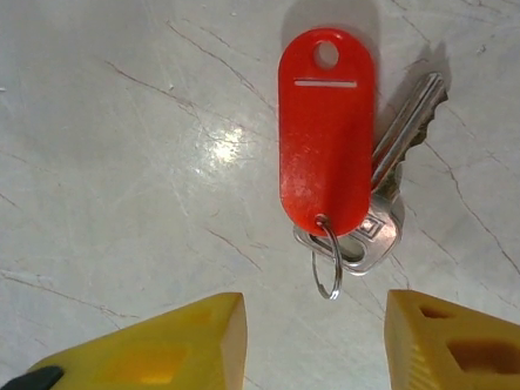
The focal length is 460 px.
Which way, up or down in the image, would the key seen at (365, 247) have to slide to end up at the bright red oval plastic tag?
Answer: Up
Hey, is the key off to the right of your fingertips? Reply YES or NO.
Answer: YES
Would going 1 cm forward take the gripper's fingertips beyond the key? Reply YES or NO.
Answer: NO
